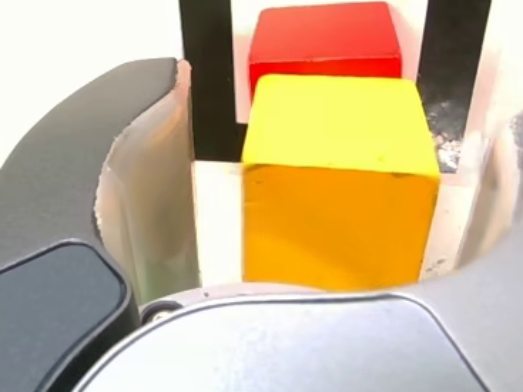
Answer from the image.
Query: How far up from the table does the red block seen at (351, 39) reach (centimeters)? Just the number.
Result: 4
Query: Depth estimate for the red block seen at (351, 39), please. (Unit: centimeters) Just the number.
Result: 15
